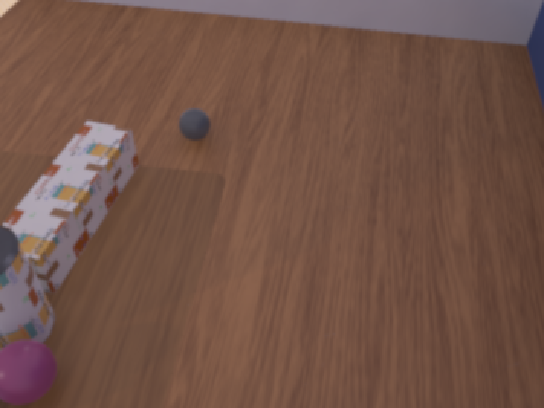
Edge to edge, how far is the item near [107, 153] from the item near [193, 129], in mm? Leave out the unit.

68

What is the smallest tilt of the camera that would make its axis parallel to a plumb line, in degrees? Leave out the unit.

44

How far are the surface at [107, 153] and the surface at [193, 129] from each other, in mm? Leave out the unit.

125

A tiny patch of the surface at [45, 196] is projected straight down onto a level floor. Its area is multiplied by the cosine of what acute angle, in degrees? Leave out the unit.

0

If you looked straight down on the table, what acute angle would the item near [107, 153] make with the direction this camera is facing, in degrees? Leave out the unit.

14

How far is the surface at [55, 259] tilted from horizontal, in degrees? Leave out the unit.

90

